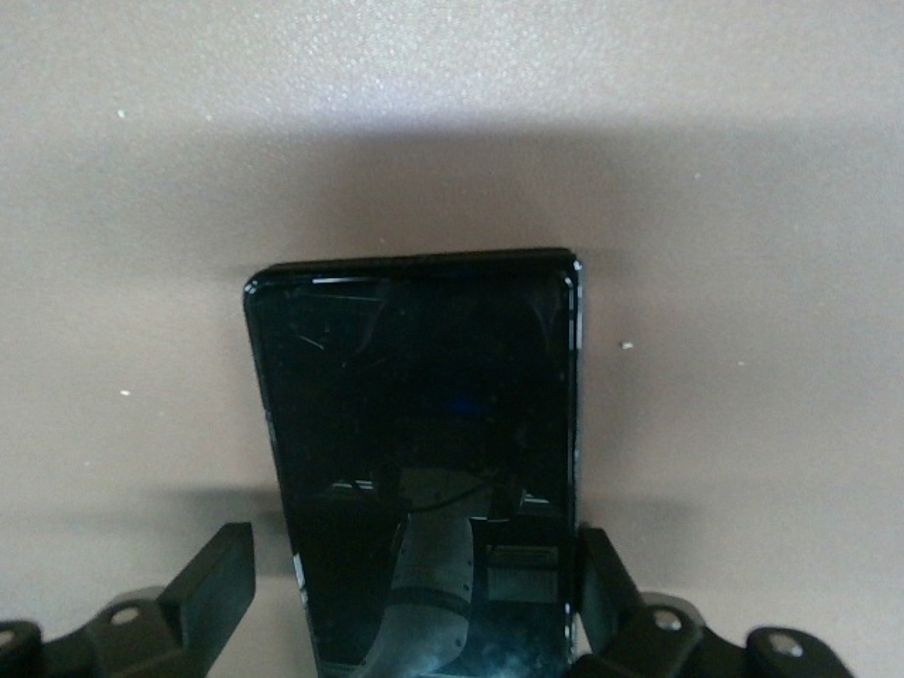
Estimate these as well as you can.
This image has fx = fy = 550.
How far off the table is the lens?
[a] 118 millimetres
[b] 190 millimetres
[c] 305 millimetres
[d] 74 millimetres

[a]

